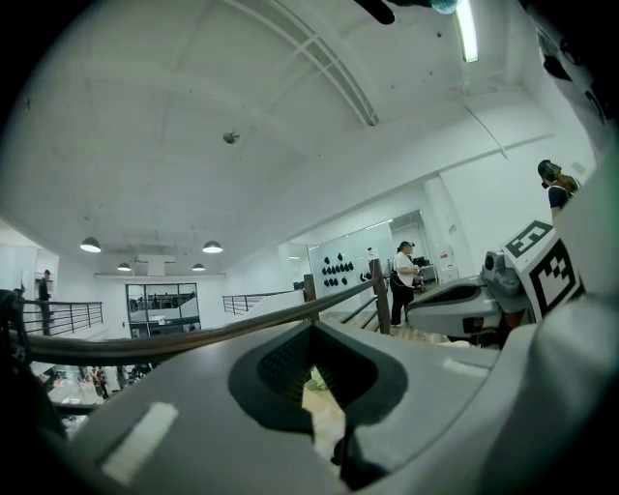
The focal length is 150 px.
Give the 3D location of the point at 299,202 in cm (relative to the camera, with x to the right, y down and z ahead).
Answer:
(-23.6, -94.6, 283.9)

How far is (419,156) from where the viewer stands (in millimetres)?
1504

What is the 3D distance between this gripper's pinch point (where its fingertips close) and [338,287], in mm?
4429

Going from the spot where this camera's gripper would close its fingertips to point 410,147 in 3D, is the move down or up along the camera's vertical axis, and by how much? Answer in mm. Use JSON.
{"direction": "up", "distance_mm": 1503}

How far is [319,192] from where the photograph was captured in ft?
8.34

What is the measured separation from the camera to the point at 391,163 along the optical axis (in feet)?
5.79

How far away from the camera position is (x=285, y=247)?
3.77 metres

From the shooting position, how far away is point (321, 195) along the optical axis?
2.52 meters

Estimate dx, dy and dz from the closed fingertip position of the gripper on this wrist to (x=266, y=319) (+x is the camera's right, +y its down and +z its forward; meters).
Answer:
(-0.200, 0.248, 0.468)

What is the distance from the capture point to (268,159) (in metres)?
2.50

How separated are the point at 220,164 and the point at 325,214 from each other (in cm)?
220.9

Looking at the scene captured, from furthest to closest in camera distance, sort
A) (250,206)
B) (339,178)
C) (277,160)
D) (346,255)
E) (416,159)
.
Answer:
(346,255) → (250,206) → (277,160) → (339,178) → (416,159)

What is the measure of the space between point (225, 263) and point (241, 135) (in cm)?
425.6

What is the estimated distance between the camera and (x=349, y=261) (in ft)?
13.82

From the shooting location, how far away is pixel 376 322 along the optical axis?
67.31 inches

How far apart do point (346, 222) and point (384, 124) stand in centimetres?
267.6

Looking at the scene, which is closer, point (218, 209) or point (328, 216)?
point (328, 216)

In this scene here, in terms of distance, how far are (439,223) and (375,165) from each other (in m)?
1.74

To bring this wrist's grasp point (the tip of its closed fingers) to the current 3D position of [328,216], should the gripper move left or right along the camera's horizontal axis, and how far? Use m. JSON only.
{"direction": "right", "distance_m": 0.280}

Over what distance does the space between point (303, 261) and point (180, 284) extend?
4994 mm

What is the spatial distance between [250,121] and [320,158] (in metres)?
1.43

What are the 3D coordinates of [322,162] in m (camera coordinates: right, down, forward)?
(0.220, -1.670, 2.556)

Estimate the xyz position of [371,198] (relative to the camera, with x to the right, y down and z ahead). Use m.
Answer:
(0.884, -0.743, 1.970)

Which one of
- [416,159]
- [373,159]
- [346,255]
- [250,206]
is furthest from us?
[346,255]

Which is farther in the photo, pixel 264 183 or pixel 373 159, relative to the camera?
pixel 264 183

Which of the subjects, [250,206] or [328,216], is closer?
[328,216]

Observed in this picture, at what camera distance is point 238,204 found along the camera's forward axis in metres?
3.46
